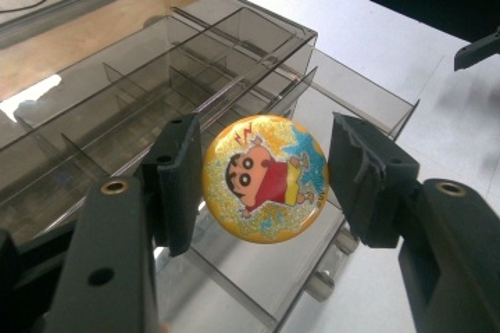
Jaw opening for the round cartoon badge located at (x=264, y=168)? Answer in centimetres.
About 3.9 cm
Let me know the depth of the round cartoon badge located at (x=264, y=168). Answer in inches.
About 3.7 in
